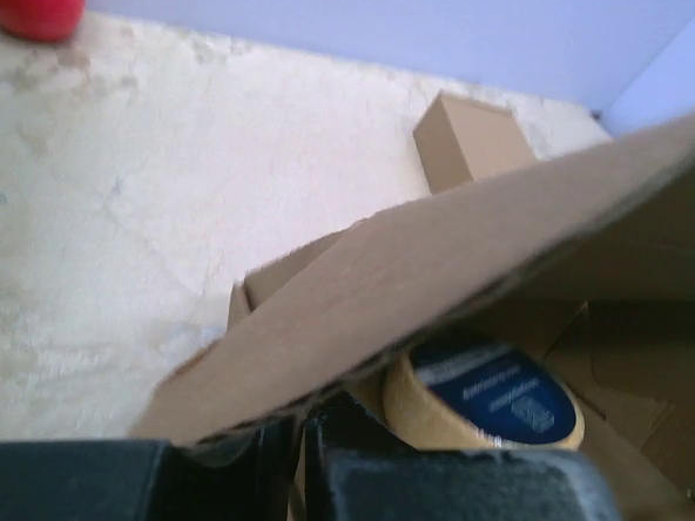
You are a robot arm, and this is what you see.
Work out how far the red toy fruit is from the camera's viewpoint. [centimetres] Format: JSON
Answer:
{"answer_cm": 35.7}
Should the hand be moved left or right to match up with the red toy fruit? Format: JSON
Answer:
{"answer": "left"}
